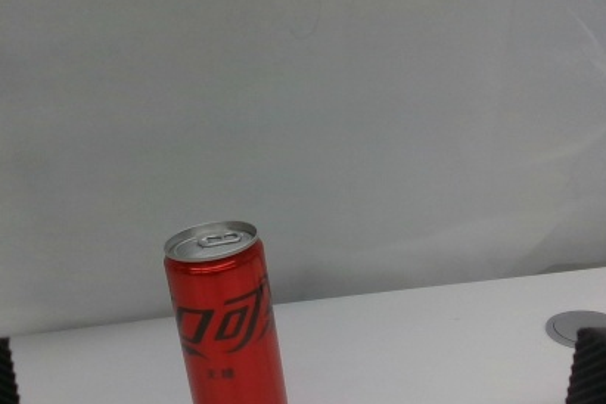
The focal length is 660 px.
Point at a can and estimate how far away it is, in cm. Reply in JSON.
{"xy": [230, 344], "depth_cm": 35.9}
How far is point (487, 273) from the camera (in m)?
0.636
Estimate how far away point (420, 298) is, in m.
0.580
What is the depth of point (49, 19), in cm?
54.1
